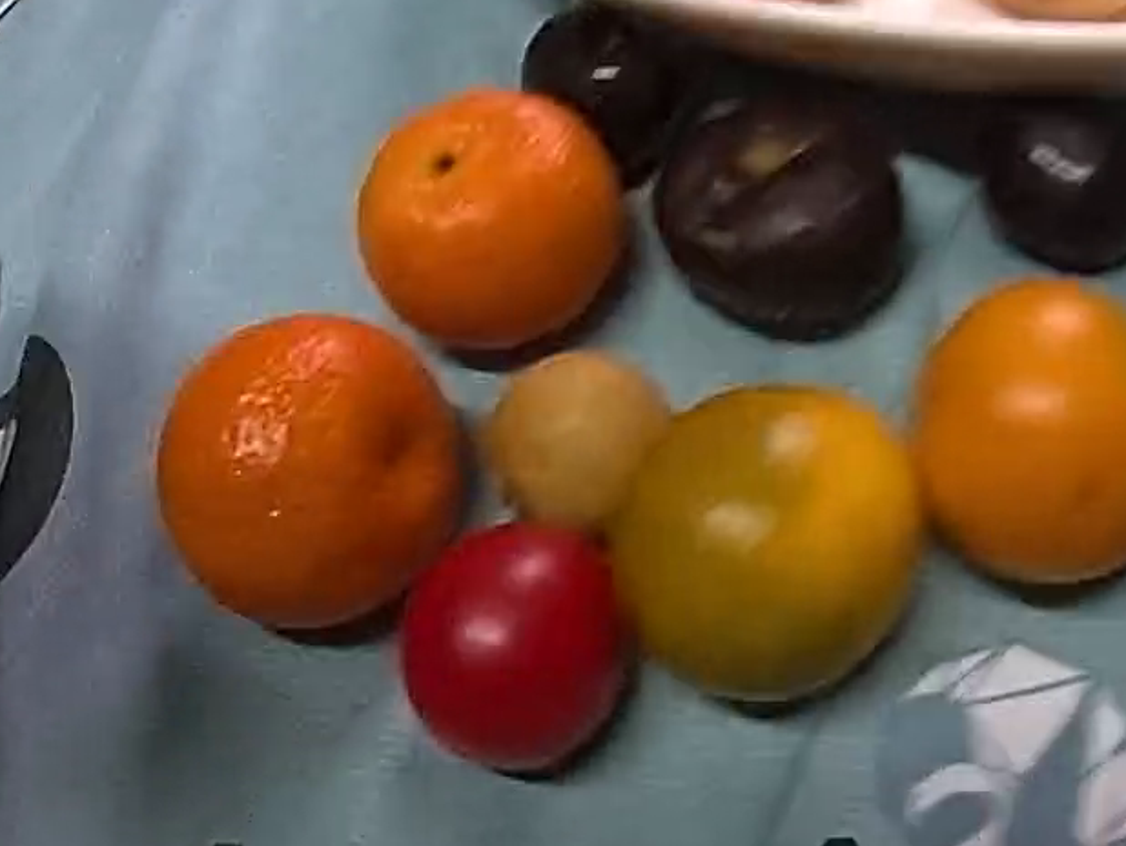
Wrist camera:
The yellow-green citrus less wide than 5.7 centimeters? Return a boolean.
True
Using depth, how far is the yellow-green citrus near x=766, y=542 from the red tomato near x=514, y=642?
The distance is about 3.4 centimeters.
